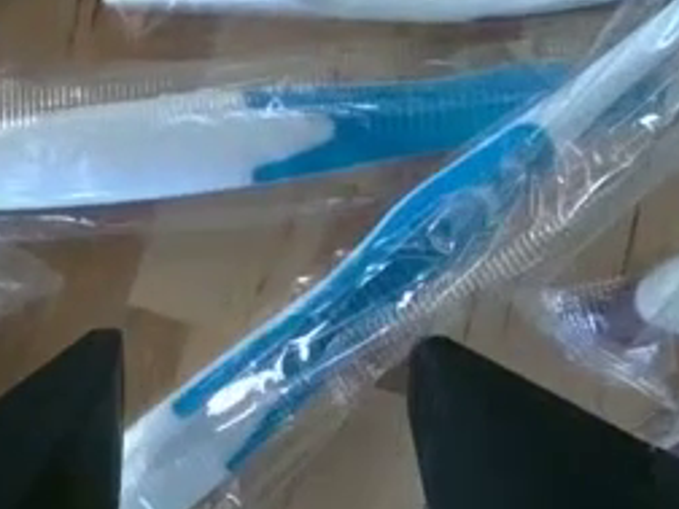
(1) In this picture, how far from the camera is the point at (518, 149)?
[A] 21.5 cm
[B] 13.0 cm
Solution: [B] 13.0 cm
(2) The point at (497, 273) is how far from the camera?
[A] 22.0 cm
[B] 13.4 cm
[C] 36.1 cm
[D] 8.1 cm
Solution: [B] 13.4 cm
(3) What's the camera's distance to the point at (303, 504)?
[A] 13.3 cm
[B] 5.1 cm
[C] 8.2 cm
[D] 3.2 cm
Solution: [A] 13.3 cm
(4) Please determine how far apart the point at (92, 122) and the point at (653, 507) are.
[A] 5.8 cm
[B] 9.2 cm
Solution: [B] 9.2 cm
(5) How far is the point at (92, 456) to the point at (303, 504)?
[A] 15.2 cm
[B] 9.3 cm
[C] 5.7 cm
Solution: [C] 5.7 cm
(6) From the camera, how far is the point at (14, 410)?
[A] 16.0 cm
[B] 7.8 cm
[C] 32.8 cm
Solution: [B] 7.8 cm
